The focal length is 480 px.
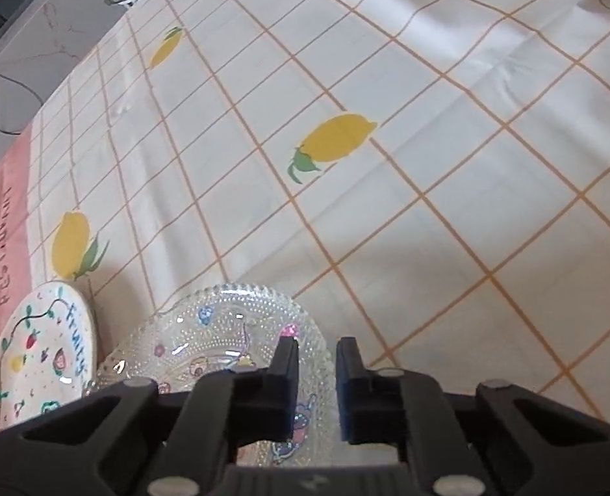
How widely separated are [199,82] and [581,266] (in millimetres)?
282

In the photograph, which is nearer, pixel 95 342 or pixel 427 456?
pixel 427 456

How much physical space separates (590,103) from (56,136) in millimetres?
463

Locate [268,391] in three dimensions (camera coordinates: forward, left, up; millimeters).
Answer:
(98, 8, -30)

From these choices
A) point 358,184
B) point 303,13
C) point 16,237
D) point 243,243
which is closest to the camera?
point 358,184

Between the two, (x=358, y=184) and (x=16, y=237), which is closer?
(x=358, y=184)

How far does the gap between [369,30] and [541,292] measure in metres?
0.187

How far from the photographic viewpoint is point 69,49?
1452mm

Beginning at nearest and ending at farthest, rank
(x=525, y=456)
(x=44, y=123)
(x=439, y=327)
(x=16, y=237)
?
(x=525, y=456) < (x=439, y=327) < (x=16, y=237) < (x=44, y=123)

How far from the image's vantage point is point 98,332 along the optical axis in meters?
0.282

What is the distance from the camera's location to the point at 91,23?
1.424 m

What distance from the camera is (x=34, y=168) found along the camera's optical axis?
44.0cm

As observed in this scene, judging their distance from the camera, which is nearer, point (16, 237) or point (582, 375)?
point (582, 375)

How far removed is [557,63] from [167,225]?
0.233 metres

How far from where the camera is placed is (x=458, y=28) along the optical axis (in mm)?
230

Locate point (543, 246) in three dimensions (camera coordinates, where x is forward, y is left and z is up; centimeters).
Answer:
(17.1, -9.1, 0.0)

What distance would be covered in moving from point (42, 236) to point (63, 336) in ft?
0.399

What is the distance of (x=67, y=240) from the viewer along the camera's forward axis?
34.6 cm

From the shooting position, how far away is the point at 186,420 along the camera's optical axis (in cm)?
7.6

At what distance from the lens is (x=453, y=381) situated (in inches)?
6.66

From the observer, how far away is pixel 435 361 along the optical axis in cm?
17.6

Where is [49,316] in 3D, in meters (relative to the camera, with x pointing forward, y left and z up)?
(0.306, 0.179, -0.049)

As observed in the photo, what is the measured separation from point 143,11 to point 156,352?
0.410m
